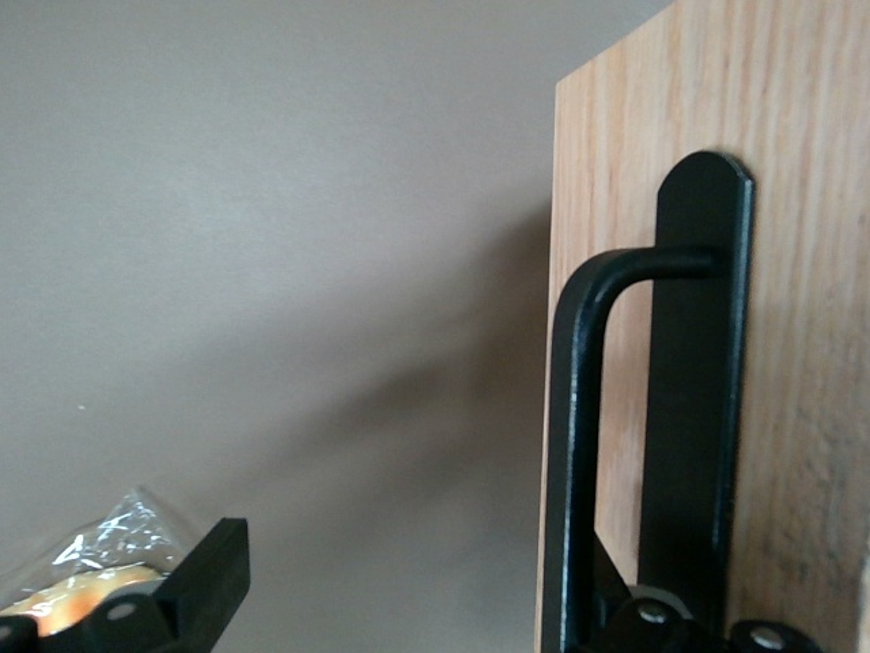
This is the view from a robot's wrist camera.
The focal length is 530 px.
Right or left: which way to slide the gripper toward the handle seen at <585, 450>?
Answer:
right
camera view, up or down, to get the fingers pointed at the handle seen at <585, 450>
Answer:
up
